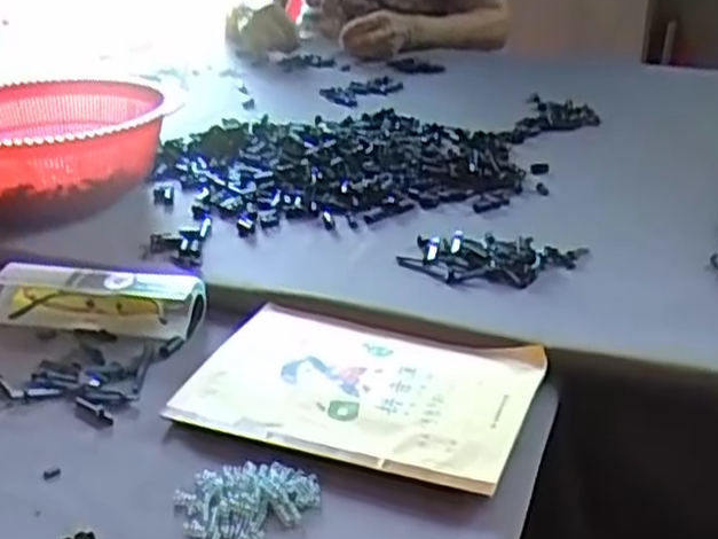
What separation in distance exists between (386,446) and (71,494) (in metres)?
0.178

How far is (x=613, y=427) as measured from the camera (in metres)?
0.622

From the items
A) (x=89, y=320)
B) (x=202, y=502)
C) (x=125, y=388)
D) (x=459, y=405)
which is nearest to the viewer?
(x=202, y=502)

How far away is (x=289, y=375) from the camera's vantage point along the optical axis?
563 mm

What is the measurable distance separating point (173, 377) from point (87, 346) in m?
0.076

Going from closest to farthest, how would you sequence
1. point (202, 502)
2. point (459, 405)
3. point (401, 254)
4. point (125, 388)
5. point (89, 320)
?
point (202, 502) → point (459, 405) → point (125, 388) → point (89, 320) → point (401, 254)

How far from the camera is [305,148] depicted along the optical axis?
0.917 m

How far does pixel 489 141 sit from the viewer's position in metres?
0.950

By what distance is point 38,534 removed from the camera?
459 millimetres

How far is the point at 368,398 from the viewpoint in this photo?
538 millimetres

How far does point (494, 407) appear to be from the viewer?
0.526 m

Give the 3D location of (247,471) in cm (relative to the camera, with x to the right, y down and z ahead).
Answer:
(-6.2, 11.2, 48.3)

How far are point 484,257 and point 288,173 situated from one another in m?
0.261

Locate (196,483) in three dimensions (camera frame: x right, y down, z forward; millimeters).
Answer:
(-91, 119, 488)

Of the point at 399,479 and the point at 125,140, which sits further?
the point at 125,140

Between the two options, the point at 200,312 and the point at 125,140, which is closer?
the point at 200,312

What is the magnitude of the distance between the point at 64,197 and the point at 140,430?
32.0 centimetres

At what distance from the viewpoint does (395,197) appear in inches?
32.43

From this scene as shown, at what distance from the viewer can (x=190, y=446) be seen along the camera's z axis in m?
0.519

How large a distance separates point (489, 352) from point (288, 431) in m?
0.155

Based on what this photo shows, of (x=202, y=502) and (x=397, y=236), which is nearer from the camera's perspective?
(x=202, y=502)

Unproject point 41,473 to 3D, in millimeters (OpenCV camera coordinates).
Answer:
(-184, 118, 508)

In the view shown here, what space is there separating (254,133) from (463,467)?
0.602 meters
